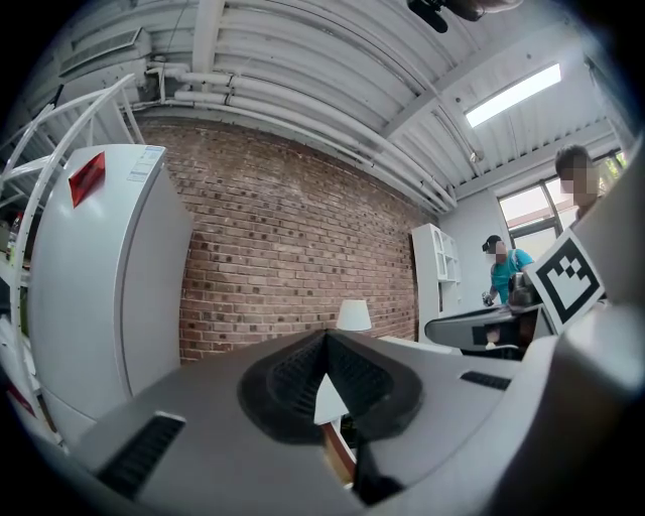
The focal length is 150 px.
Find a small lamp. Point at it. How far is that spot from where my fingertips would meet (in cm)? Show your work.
Where the fingertips would meet: pixel (333, 327), depth: about 11.0 cm
Small lamp: pixel (353, 315), depth: about 80.7 cm
Forward = object depth - fingertip depth = 80.7 - 11.0 = 69.7 cm
Right of the fingertips: about 16.1 cm
Down from the fingertips: about 27.3 cm
Total distance = sqrt(forward^2 + right^2 + down^2) = sqrt(69.7^2 + 16.1^2 + 27.3^2) = 76.6 cm
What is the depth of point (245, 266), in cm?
85.4
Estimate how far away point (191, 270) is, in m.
0.699
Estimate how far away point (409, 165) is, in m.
1.444
